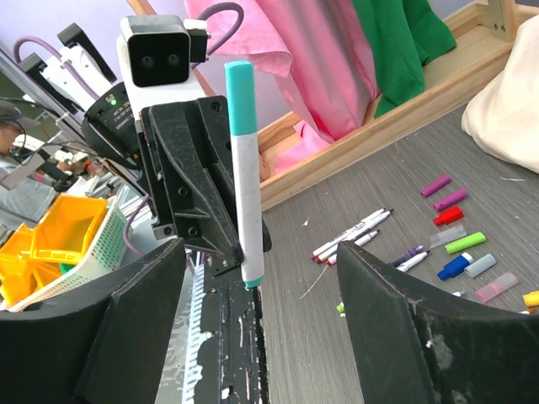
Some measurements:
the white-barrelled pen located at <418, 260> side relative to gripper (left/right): right
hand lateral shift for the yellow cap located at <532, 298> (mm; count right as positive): 252
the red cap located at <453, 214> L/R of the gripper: right
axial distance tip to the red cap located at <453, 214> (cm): 17.2
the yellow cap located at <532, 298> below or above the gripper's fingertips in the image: below
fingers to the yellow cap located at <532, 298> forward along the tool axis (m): 0.048
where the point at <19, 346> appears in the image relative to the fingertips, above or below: below
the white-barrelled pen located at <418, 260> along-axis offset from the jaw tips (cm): 12.4
